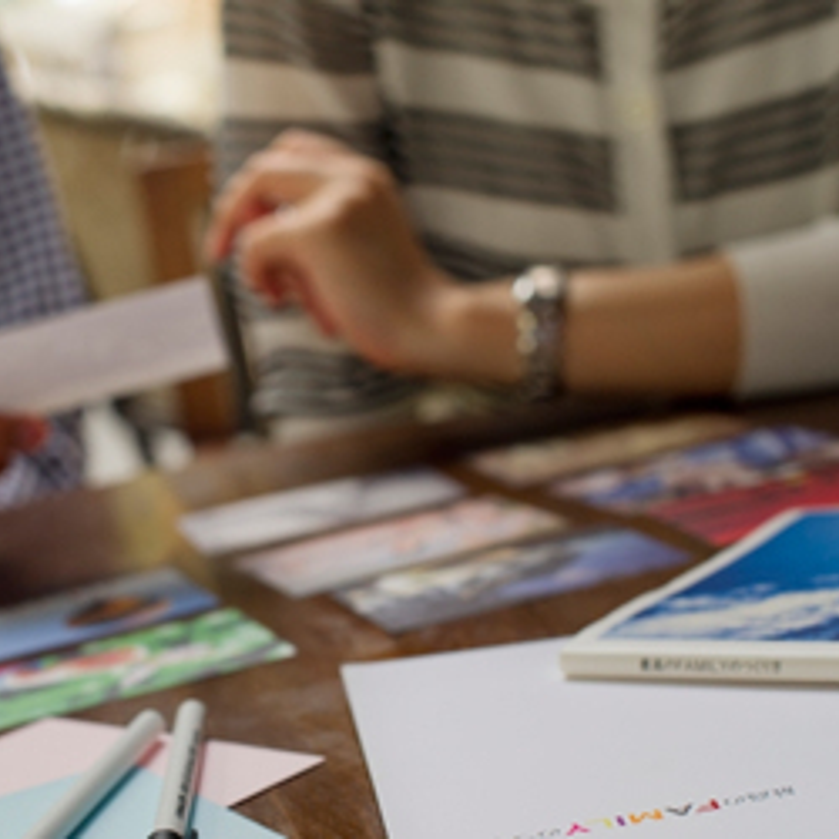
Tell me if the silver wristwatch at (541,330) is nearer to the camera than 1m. yes
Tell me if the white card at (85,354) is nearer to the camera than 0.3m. no
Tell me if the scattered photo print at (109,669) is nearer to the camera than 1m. yes
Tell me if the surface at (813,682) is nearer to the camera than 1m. yes
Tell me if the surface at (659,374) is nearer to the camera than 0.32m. no
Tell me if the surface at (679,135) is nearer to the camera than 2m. yes
